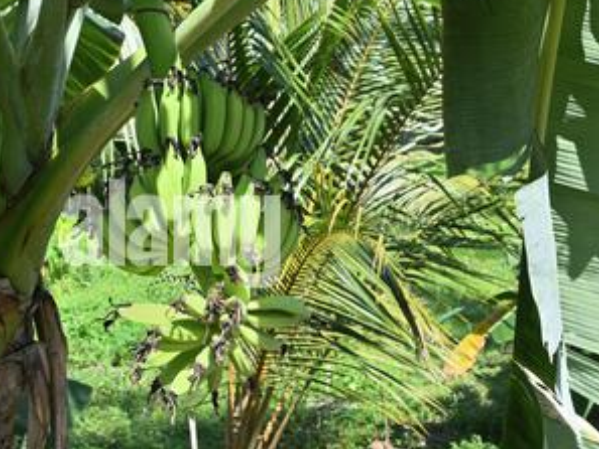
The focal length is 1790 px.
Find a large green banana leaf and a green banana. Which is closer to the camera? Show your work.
Large green banana leaf: at (493, 75), depth ≈ 330.7 cm
Green banana: at (224, 220), depth ≈ 285.9 cm
Depths: 285.9 < 330.7
Closer to the camera: green banana
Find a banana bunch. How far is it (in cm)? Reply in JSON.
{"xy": [208, 337], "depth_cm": 314.1}
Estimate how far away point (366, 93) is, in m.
5.57
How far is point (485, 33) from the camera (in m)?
3.30
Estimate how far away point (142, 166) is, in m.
2.88
